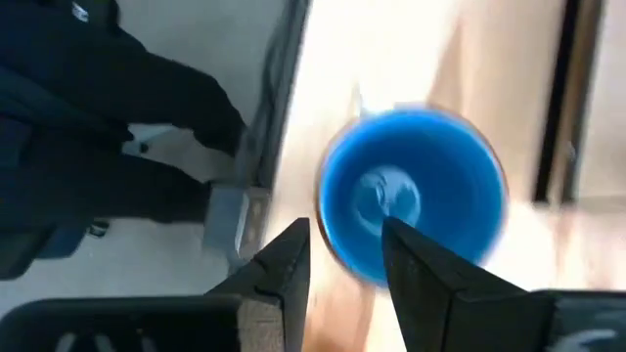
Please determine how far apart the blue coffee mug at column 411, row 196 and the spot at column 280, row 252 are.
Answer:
Approximately 17.0cm.
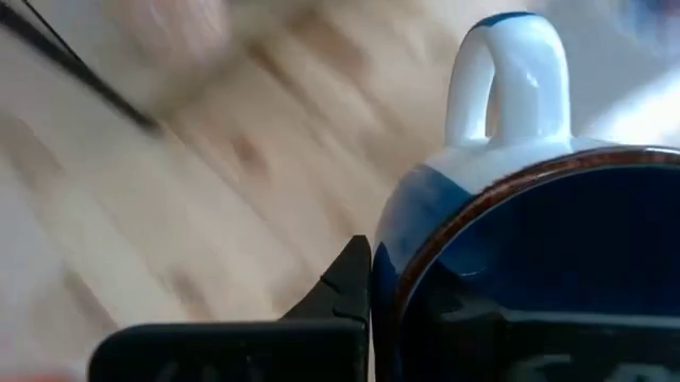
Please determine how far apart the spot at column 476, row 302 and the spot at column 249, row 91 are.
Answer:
Approximately 30.0cm.
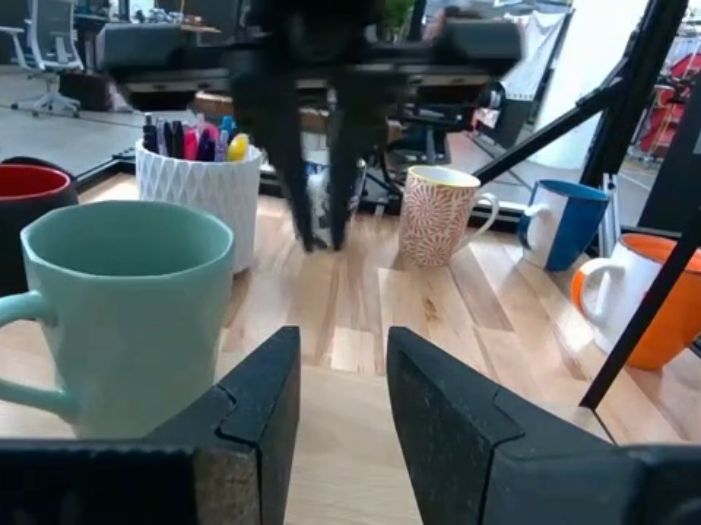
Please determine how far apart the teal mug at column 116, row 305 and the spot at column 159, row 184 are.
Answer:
Approximately 27.8cm.
